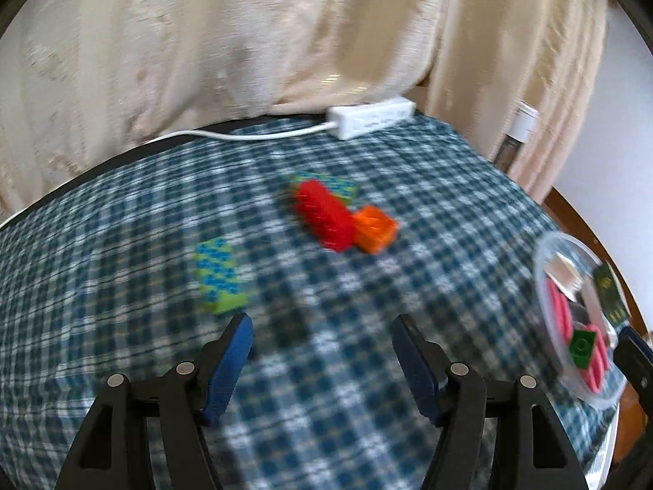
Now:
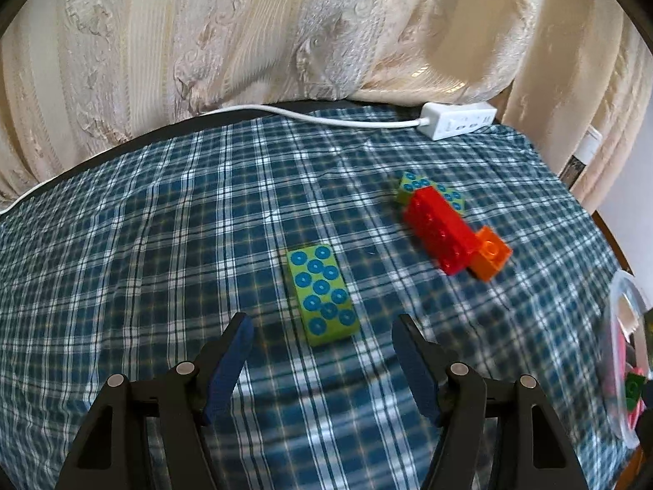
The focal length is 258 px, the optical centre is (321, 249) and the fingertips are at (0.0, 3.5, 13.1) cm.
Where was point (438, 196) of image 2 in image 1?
[320, 185]
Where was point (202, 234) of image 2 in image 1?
[139, 242]
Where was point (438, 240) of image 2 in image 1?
[318, 222]
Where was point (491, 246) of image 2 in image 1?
[374, 222]
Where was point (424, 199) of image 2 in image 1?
[306, 190]
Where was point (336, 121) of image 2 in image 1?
[253, 136]
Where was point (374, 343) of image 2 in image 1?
[263, 309]
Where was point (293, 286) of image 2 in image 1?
[201, 271]
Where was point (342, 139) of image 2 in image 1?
[255, 151]
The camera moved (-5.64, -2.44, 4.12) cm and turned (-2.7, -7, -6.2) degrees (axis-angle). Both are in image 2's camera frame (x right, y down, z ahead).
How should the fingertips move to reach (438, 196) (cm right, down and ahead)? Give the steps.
Same point in image 1: (320, 185)
Lens distortion: too large to triangulate
Depth by eye ≈ 17.9 cm
Right of the camera ≈ 9.0 cm
Down from the camera ≈ -4.1 cm
Offset = (right, down, depth) - fingertips = (9.0, -4.1, 17.9) - (0.0, 3.5, 13.1) = (9.0, -7.6, 4.8) cm
Would closing now pinch that exact spot? no
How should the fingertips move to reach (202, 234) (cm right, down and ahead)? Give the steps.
Same point in image 1: (139, 242)
Lens distortion: too large to triangulate
Depth by eye ≈ 18.6 cm
Right of the camera ≈ -9.3 cm
Down from the camera ≈ -1.1 cm
Offset = (right, down, depth) - fingertips = (-9.3, -1.1, 18.6) - (0.0, 3.5, 13.1) = (-9.3, -4.6, 5.5) cm
Would closing now pinch that exact spot? no
